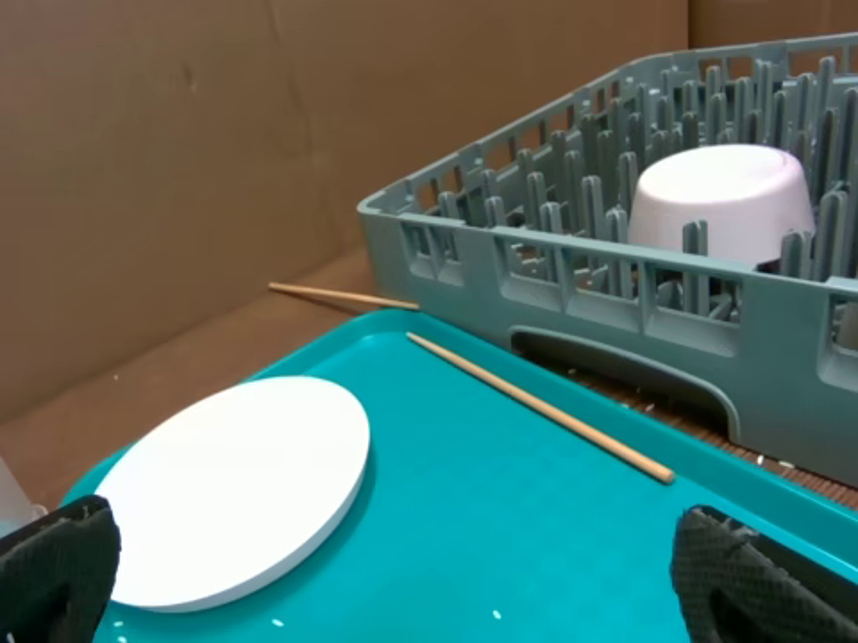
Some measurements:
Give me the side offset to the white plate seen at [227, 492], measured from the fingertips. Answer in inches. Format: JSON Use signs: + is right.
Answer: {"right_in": -4.2}
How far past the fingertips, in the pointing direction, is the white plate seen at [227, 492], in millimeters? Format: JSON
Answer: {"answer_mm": 210}
